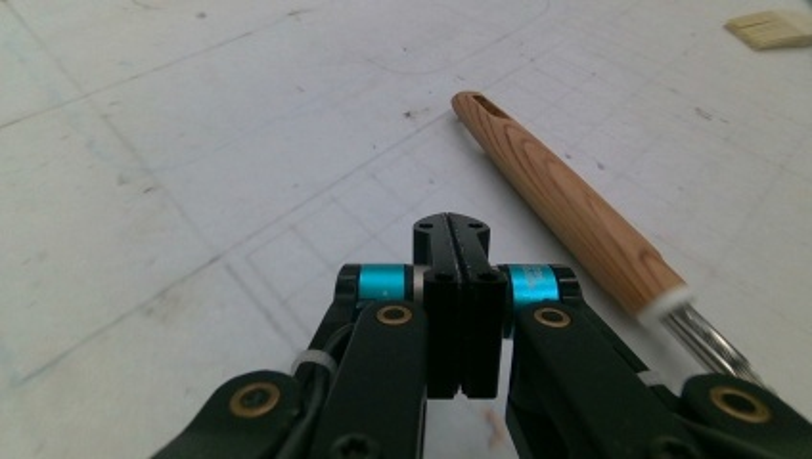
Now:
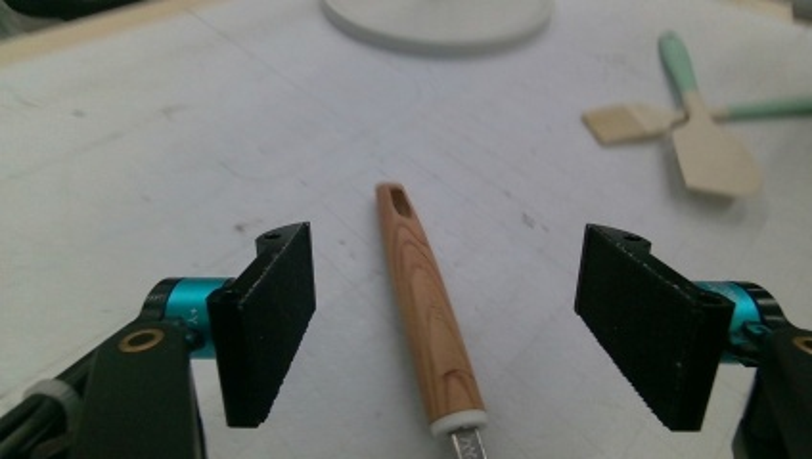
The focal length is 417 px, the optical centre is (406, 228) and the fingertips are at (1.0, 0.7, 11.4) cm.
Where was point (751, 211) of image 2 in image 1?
out of view
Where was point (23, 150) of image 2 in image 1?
[157, 46]
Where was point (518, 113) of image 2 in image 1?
[657, 21]
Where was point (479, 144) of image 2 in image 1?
[628, 47]
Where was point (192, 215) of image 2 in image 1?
[354, 103]
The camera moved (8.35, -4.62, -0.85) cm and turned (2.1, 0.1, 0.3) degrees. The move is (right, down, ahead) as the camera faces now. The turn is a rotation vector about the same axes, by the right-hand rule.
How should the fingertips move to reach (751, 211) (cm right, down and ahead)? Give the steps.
In image 1: out of view, so can't triangulate
Depth by eye ~ 22.4 cm
Right of the camera ~ 18.8 cm
Down from the camera ~ -1.0 cm
Offset = (right, down, depth) - fingertips = (18.8, -1.0, 22.4) - (1.0, 0.7, 11.4) = (17.8, -1.7, 11.0) cm
Between the fingers? no
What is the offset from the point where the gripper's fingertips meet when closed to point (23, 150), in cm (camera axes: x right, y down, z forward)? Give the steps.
In image 1: (157, 46)
Lens distortion: small
Without the rotation = (157, 46) rotated by (-2.1, -0.1, -0.3) degrees = (159, 65)
Parallax in x = 159 - 23 = 136 px
Pixels from centre = 159 - 406 = -247 px
Depth = (focal length * move right - pixels from centre * move ahead) / parallax = (417 * 8.35 - (-247) * (-0.85)) / 136 = (3481.95 - 209.95) / 136 = 3272 / 136 = 24.1 cm
Right of the camera ~ -22.3 cm
Down from the camera ~ -4.6 cm
Offset = (right, down, depth) - fingertips = (-22.3, -4.6, 24.1) - (1.0, 0.7, 11.4) = (-23.3, -5.3, 12.7) cm
Between the fingers? no
